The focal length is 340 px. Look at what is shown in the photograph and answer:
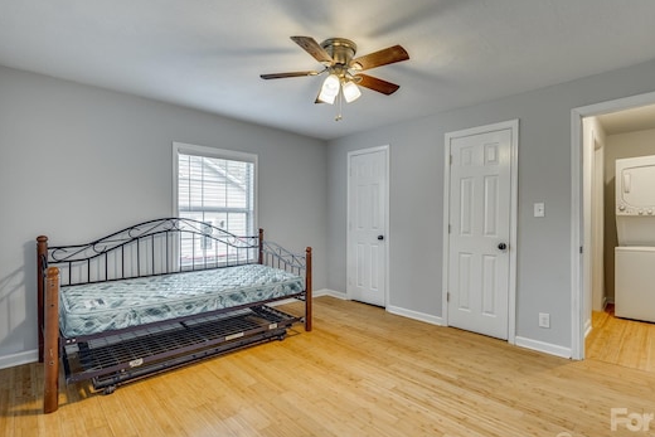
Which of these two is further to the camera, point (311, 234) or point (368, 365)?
point (311, 234)

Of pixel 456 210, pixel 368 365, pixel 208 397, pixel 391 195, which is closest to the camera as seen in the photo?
pixel 208 397

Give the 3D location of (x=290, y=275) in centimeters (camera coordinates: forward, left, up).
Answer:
(354, 38, -59)

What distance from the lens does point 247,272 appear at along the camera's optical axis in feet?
11.9

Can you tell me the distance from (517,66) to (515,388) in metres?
2.40

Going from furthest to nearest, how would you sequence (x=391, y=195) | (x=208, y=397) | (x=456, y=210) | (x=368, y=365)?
(x=391, y=195), (x=456, y=210), (x=368, y=365), (x=208, y=397)

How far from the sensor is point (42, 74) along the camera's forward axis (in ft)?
9.56

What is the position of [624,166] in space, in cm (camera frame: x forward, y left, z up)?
(413, -374, 65)

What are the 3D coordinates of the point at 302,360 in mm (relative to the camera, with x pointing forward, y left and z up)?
(2888, 203, -1203)

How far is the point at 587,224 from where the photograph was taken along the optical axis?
11.0ft

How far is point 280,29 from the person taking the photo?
2105 mm

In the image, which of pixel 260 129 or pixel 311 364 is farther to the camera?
pixel 260 129

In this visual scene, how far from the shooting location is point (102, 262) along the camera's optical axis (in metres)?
3.20

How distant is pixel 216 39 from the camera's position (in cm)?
225

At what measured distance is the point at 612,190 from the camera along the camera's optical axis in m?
4.58

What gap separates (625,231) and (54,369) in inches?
231

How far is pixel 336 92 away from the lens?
7.75 feet

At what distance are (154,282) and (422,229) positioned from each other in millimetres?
2864

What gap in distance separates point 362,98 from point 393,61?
4.54ft

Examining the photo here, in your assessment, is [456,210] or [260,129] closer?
[456,210]

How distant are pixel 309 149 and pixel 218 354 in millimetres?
3039

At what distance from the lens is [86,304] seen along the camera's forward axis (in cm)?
243

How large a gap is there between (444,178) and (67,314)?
3511 millimetres
